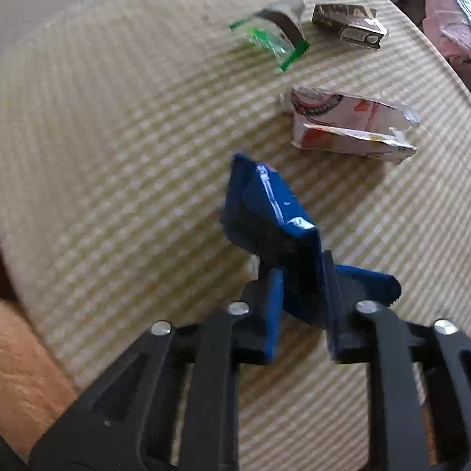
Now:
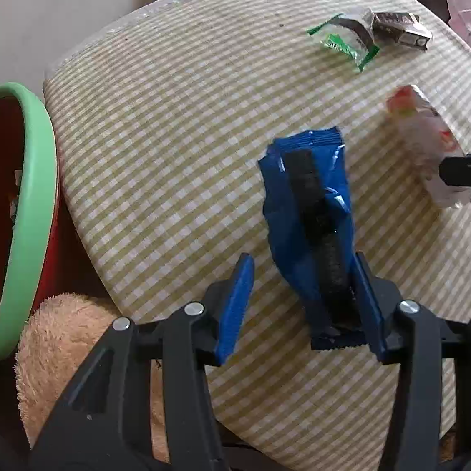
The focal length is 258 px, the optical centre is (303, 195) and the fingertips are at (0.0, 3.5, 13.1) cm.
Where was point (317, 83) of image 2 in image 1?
[225, 86]
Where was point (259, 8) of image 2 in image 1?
out of view
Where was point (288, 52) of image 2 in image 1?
[203, 50]
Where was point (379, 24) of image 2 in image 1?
[321, 17]
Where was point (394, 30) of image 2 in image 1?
[336, 24]
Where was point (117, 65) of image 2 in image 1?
[41, 63]
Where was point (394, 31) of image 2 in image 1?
[336, 25]
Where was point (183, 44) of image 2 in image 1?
[100, 41]
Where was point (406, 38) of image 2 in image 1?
[351, 33]
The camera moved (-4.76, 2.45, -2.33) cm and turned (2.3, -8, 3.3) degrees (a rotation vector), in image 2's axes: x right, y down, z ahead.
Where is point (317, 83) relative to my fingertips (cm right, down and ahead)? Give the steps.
Same point in image 1: (225, 86)
Lens distortion: too large to triangulate
Depth by eye ≈ 20.0 cm
Right of the camera ≈ 1.1 cm
Down from the camera ≈ -9.3 cm
Offset = (right, down, depth) - fingertips = (1.1, -9.3, 20.0) - (0.0, 3.5, 13.1) = (1.1, -12.8, 6.9) cm
Between the fingers? no
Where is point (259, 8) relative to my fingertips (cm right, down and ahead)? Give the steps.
Same point in image 1: out of view, so can't triangulate
Depth by eye ≈ 22.1 cm
Right of the camera ≈ -4.8 cm
Down from the camera ≈ -20.0 cm
Offset = (right, down, depth) - fingertips = (-4.8, -20.0, 22.1) - (0.0, 3.5, 13.1) = (-4.8, -23.5, 9.0) cm
Between the fingers? no
